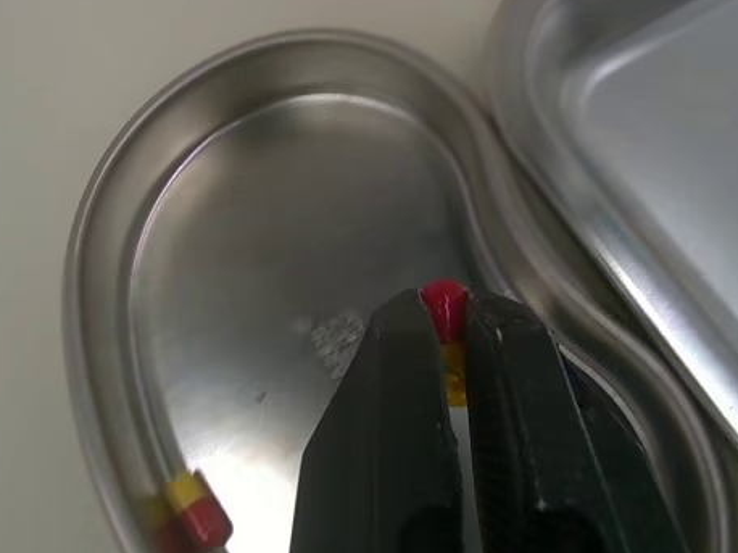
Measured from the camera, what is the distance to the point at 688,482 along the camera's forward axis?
0.428ft

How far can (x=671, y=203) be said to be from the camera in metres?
0.171

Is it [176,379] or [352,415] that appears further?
[176,379]

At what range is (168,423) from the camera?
0.160m

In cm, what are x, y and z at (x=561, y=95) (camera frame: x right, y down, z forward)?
(5.7, -5.4, 18.3)

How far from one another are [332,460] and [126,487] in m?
0.099

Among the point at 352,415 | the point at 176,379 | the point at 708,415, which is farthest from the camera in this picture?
the point at 176,379

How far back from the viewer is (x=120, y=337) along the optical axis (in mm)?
165

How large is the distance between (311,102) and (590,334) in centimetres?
10.6

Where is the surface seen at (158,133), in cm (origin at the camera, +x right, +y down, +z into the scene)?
(-5.8, -4.0, 17.6)

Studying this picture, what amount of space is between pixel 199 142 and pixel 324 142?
0.036 metres

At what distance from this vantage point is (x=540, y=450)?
61 mm

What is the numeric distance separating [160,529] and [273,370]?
0.044 m

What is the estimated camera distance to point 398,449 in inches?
2.43

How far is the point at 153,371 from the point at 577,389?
12.1cm

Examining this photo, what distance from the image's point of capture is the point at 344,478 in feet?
0.203

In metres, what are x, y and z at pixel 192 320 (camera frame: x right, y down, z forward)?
(-0.047, 0.011, 0.173)

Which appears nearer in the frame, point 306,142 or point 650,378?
point 650,378

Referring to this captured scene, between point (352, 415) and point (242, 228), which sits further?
point (242, 228)

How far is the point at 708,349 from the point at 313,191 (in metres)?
0.109

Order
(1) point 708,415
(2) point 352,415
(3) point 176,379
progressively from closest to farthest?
(2) point 352,415
(1) point 708,415
(3) point 176,379

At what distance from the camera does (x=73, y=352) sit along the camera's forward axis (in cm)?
15.6

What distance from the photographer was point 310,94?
0.623 ft
